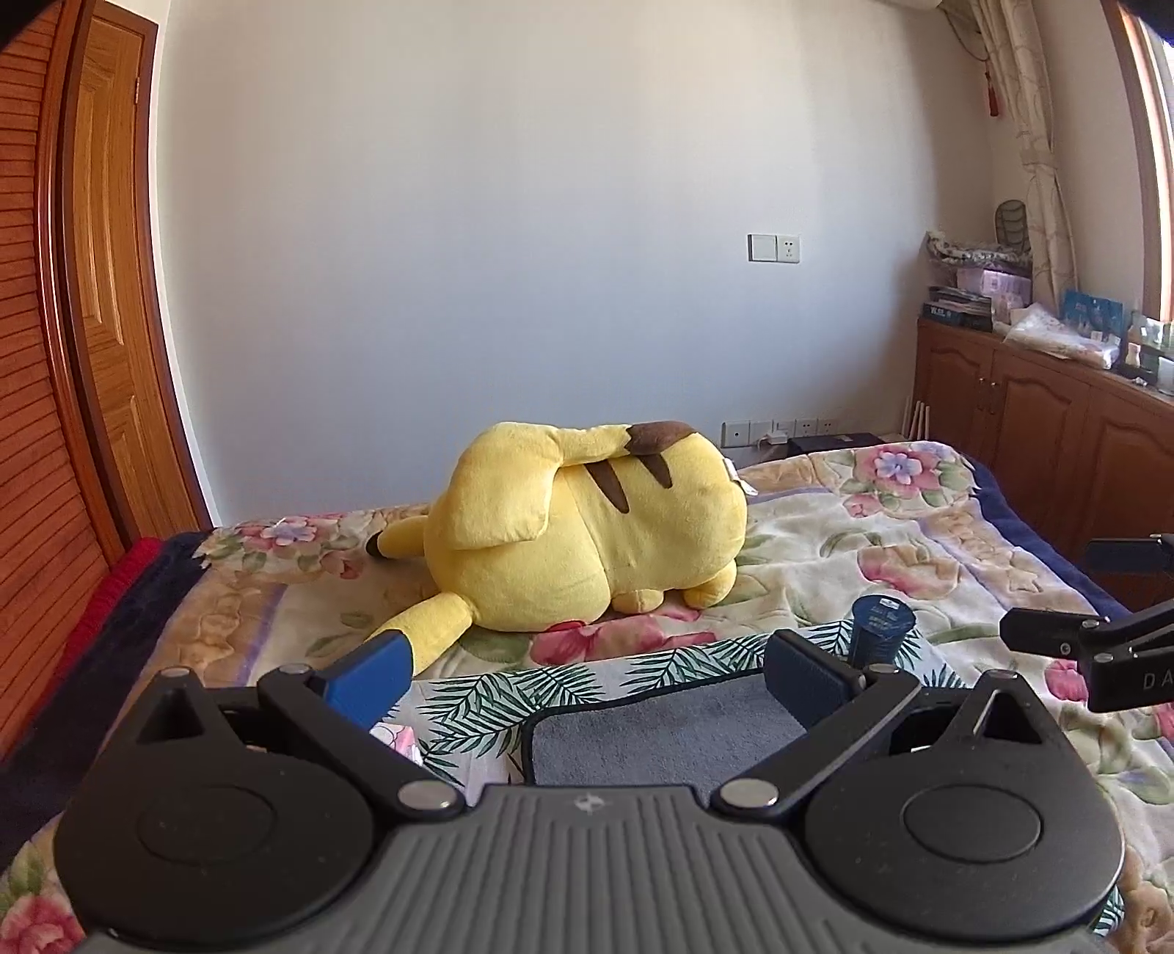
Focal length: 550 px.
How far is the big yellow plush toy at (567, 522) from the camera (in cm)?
62.9
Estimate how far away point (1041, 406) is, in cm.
107.0
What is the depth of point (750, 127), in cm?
125.0
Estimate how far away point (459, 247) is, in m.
1.333
